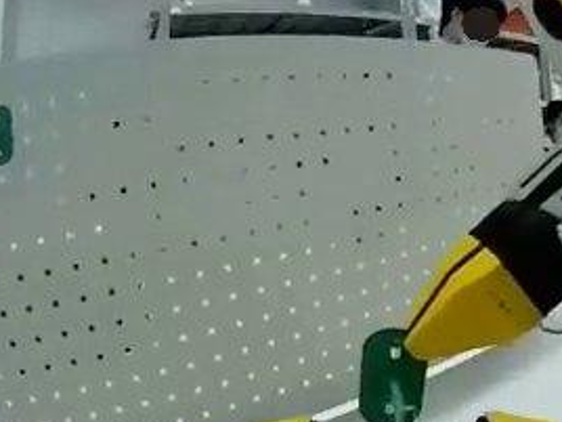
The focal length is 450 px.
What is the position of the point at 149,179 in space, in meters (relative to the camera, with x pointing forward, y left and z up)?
(0.348, 0.107, 0.025)

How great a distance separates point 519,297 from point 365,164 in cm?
30.1

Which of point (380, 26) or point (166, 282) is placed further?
point (380, 26)

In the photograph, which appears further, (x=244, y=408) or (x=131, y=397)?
(x=244, y=408)

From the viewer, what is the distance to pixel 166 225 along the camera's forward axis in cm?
35.6

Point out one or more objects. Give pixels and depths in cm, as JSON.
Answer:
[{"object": "pegboard", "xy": [191, 242], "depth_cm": 36.6}, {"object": "green hook", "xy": [388, 383], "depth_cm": 15.1}]

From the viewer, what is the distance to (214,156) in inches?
14.37

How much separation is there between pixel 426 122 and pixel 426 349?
33.9 cm

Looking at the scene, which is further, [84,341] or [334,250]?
[334,250]

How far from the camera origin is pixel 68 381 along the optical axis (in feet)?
1.092

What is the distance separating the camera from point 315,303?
407 millimetres

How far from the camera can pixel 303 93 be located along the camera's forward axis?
1.264 ft

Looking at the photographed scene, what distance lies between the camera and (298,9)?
231.7cm

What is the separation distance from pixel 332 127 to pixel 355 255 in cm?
12.3

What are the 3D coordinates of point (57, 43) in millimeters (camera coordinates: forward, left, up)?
(2401, 1465, 1012)

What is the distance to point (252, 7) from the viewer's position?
223.5 centimetres

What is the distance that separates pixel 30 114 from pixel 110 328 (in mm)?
182

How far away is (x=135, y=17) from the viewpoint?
8.402 ft
